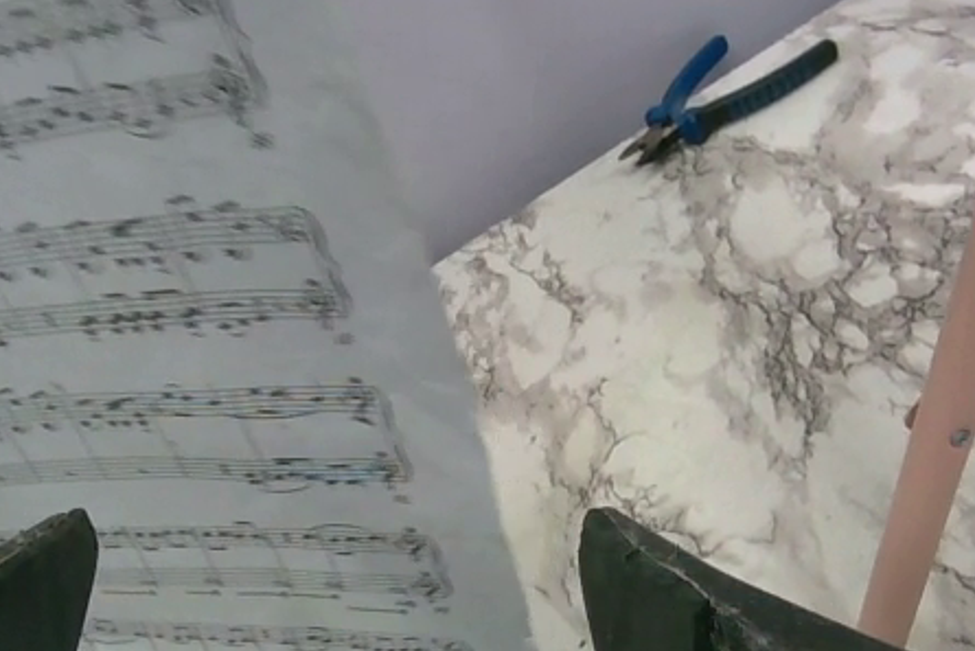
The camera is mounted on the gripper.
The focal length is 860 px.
how far is the page seen at (x=36, y=233) away from the gripper tips
=> About 3.4 inches.
